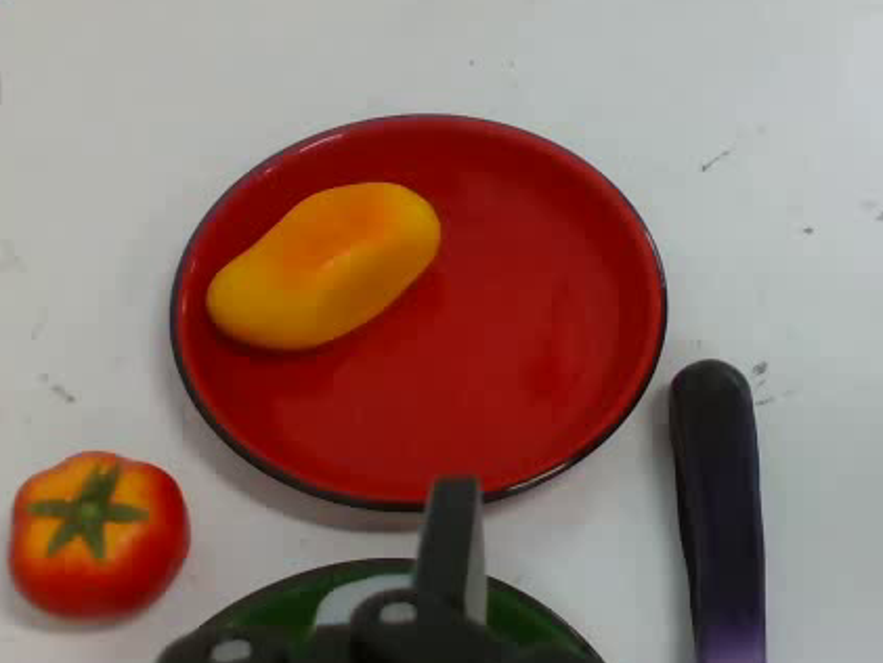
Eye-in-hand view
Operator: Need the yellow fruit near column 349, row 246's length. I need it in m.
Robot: roughly 0.112 m
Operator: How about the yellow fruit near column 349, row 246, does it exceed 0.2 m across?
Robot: no
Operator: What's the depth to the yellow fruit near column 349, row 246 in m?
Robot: roughly 0.609 m
